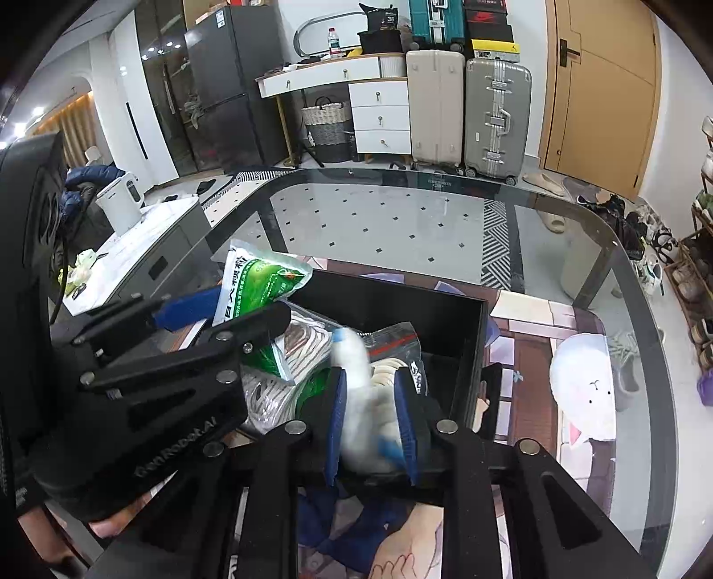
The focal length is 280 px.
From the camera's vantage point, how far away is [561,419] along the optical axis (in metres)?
0.165

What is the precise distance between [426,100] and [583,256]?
1301 mm

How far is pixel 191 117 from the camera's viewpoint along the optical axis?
1524 mm

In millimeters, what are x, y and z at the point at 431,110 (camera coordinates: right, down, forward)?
(330, -1060, 1158)

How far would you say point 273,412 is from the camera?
0.144 meters

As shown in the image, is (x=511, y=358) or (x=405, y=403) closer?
(x=405, y=403)

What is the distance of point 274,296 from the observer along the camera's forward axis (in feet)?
0.459

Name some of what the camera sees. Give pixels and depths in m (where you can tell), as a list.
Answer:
- printed mat (526, 356): 0.205 m
- box (468, 352)

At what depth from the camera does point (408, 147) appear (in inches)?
55.17

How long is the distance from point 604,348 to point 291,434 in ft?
0.930

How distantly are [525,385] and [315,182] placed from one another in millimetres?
521

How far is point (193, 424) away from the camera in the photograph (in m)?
0.061

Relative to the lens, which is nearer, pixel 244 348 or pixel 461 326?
pixel 244 348

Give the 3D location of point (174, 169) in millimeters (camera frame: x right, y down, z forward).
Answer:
(-2046, -1450, 2034)

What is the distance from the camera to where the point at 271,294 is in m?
0.139

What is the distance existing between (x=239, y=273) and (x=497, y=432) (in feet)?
0.667

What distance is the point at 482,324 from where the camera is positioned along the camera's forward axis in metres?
0.145

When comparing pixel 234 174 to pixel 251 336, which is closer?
pixel 251 336
